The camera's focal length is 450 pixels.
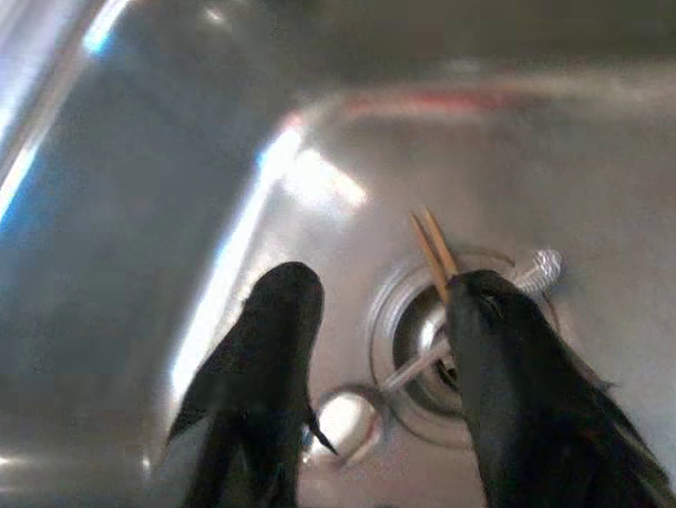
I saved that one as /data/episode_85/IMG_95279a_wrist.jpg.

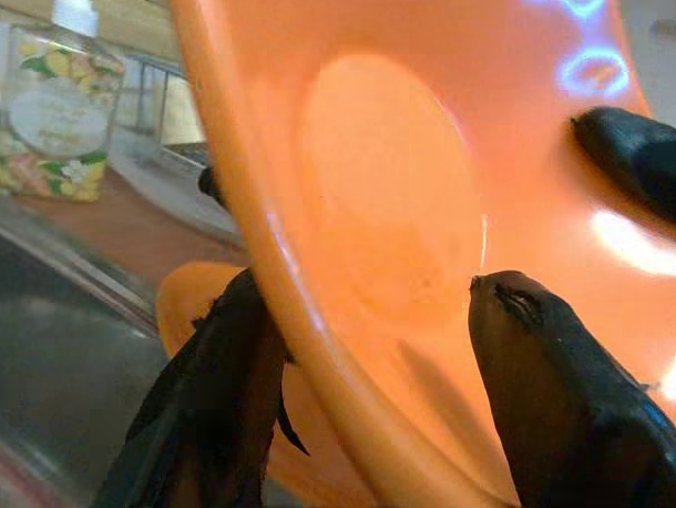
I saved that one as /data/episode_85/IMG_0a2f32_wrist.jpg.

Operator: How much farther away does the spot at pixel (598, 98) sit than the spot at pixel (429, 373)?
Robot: 65 millimeters.
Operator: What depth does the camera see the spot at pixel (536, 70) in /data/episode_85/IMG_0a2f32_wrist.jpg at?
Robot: 169 millimeters.
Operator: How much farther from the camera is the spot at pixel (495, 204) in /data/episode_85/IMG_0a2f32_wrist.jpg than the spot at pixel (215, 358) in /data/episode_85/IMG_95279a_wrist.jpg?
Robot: 97 millimeters.
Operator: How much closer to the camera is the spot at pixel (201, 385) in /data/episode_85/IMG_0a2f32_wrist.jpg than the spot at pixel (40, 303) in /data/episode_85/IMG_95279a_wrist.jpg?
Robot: 188 millimeters.
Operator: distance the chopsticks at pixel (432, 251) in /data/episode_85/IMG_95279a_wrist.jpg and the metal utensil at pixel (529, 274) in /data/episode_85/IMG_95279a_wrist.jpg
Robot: 56 millimeters.
